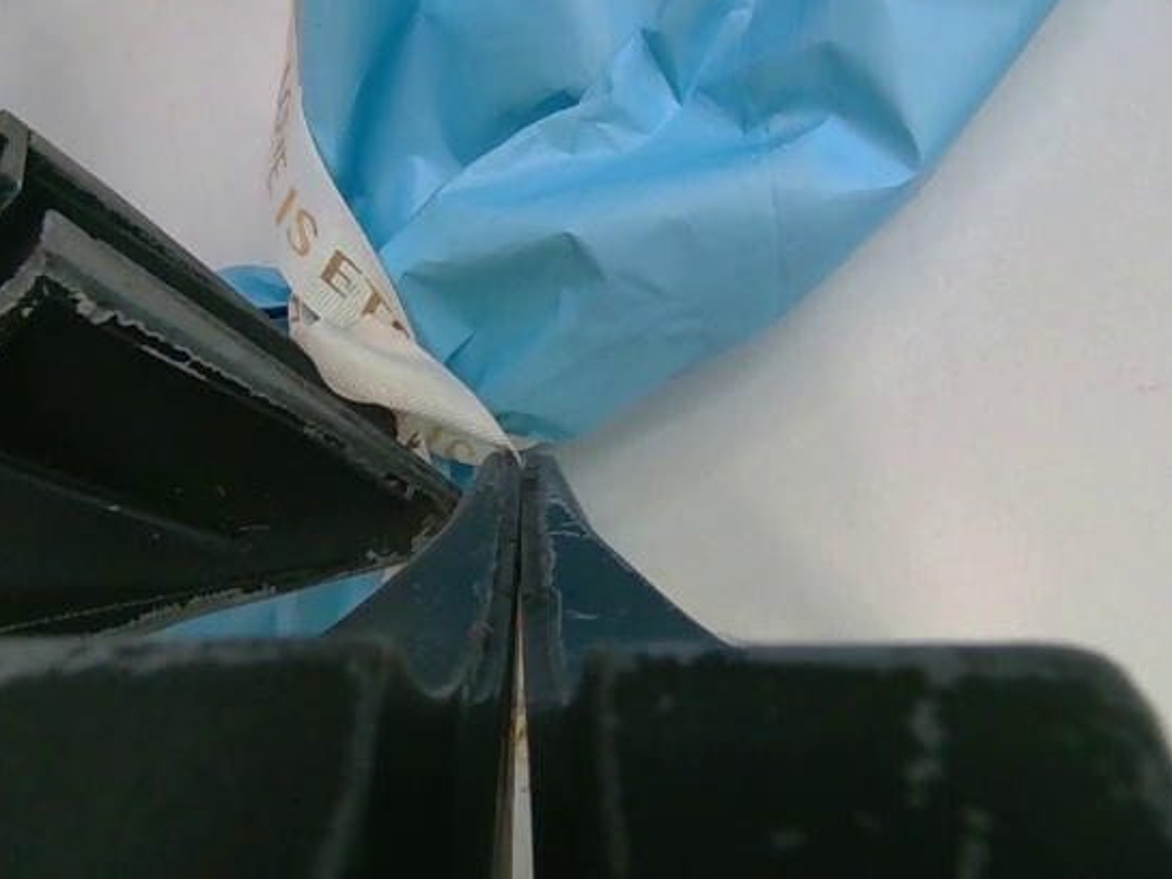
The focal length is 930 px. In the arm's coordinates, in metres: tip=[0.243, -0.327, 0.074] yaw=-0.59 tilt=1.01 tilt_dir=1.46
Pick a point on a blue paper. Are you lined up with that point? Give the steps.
Blue paper: pixel (658, 48)
Where the gripper would land, going straight down: (698, 439)
Offset right in the picture: about 0.021 m (as if seen from straight overhead; perspective puts the point's pixel left of the landing spot)
Offset up in the picture: about 0.066 m
Picture right, in the arm's axes = (cos(yaw), sin(yaw)) = (cos(-0.59), sin(-0.59)) = (0.831, -0.556)
Picture up, in the arm's axes = (-sin(yaw), cos(yaw)) = (0.556, 0.831)
Move = offset right * picture right + offset up * picture up = 0.021 * (0.831, -0.556) + 0.066 * (0.556, 0.831) = (0.054, 0.043) m
New position = tip + move = (0.243, -0.327) + (0.054, 0.043) = (0.297, -0.284) m
Length of the move = sqrt(0.054^2 + 0.043^2) = 0.069 m
Lined up (within 0.02 m)? 0.069 >= 0.02, so no
